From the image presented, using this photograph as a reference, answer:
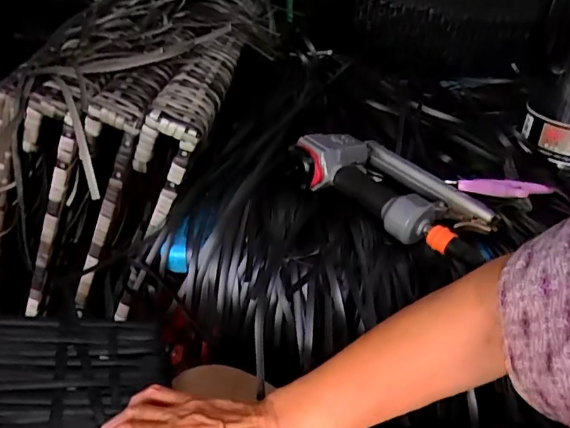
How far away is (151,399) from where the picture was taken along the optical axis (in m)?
0.401

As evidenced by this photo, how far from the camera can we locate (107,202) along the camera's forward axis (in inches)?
25.33

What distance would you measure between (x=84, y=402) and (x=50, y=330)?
9.0 cm

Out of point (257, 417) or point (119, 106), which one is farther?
point (119, 106)

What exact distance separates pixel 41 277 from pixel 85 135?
308mm

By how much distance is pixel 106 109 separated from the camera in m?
0.570

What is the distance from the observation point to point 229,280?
0.587 meters

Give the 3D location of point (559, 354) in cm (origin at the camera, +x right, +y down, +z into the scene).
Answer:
(15.4, 7.9, 27.2)

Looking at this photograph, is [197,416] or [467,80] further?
[467,80]

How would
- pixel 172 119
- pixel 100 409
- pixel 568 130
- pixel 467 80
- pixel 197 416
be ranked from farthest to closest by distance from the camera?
pixel 467 80 > pixel 568 130 > pixel 172 119 > pixel 100 409 > pixel 197 416

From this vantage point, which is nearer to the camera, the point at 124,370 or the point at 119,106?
the point at 124,370

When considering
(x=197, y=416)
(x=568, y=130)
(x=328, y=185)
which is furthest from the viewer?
(x=568, y=130)

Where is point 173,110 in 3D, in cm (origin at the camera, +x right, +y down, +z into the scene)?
(-13.0, -12.0, 56.5)

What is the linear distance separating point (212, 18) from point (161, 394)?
678 mm

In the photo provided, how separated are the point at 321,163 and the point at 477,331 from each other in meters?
0.296

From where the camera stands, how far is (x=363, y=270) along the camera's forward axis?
1.778 feet

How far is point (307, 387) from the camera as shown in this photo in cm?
40.6

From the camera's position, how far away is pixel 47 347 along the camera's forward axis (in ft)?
1.512

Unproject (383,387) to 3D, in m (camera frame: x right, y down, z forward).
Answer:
(0.079, 0.138, 0.387)

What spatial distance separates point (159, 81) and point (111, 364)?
1.208 feet

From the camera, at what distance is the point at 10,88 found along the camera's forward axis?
646mm

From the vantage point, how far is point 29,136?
620 mm

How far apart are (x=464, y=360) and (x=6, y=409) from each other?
37.0 cm
